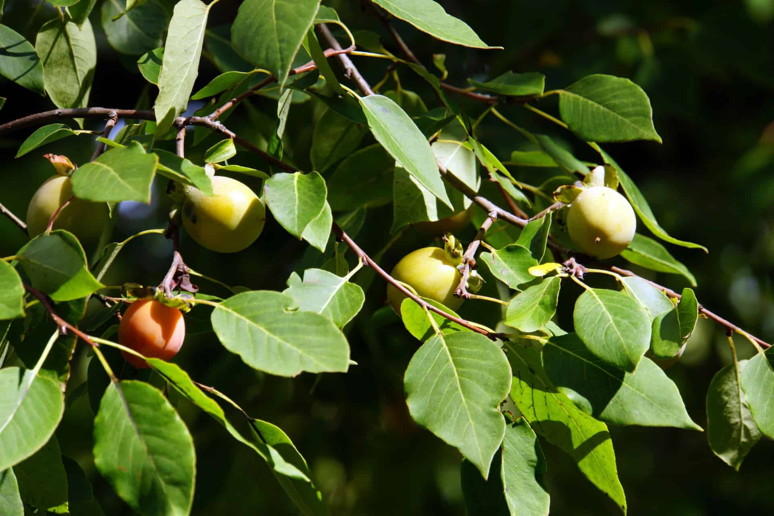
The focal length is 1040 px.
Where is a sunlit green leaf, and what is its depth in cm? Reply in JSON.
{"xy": [460, 392], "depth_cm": 45.5}
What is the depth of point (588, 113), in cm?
59.0
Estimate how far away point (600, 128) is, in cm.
58.0
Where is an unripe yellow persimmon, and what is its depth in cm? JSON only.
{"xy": [223, 216], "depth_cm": 49.2}
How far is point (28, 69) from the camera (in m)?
0.57
